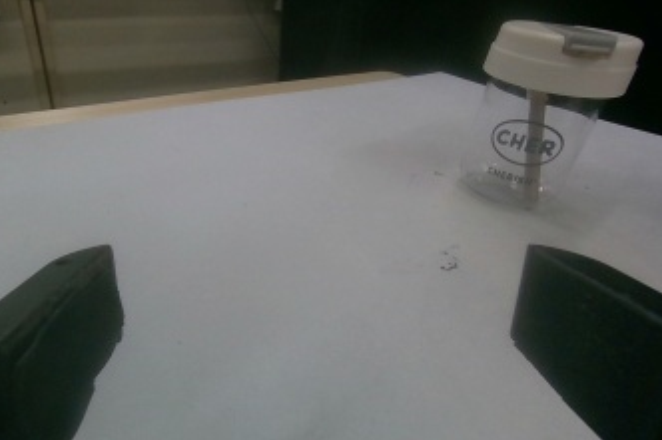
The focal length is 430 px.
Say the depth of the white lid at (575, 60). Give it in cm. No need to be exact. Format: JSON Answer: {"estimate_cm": 25}
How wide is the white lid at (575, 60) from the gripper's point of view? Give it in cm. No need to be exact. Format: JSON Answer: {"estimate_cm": 4}
